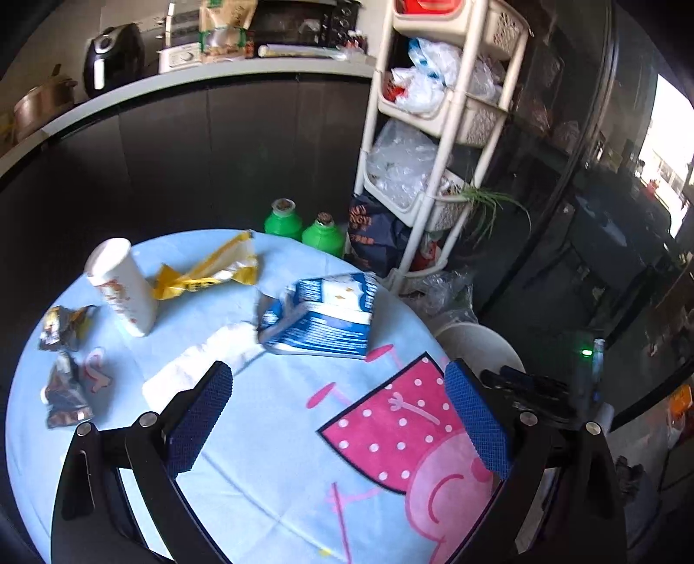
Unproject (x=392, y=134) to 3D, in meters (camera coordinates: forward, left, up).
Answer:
(0.759, -0.175, 0.519)

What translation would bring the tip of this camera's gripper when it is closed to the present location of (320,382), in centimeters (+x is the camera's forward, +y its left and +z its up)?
(8.7, 1.6, -4.3)

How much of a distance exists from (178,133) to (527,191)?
1083 millimetres

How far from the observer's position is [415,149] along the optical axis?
700 mm

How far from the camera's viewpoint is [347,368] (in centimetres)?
22.9

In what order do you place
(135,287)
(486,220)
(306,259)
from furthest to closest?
(486,220) → (306,259) → (135,287)

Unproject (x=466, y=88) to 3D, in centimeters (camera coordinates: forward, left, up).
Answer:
(40.3, -27.6, 44.0)

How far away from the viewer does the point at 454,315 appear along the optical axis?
70.0cm

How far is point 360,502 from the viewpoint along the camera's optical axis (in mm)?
152

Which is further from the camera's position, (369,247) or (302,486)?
(369,247)

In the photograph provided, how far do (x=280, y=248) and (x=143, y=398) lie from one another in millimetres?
232

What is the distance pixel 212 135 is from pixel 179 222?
35.8 cm

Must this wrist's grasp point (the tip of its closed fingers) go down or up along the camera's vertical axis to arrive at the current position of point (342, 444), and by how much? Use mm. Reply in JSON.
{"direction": "down", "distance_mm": 85}

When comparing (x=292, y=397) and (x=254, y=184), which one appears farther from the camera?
(x=254, y=184)

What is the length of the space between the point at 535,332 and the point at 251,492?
3.303ft

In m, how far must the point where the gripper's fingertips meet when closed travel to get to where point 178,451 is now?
0.088

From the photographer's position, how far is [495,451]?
0.202 ft

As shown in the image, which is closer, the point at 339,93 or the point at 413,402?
the point at 413,402

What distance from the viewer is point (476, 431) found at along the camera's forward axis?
0.077m

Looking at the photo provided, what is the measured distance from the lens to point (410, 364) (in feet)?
0.777

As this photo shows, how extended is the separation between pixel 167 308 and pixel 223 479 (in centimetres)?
18.3

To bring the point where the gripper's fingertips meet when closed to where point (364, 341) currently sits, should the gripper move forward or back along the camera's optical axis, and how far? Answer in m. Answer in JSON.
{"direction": "forward", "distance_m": 0.091}

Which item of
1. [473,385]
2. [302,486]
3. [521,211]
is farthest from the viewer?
[521,211]

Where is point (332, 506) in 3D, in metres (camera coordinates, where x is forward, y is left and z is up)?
(0.149, 0.005, -0.159)

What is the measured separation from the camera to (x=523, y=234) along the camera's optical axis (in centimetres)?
62.1

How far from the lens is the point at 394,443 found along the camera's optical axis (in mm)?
187

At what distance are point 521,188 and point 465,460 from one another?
2.457 ft
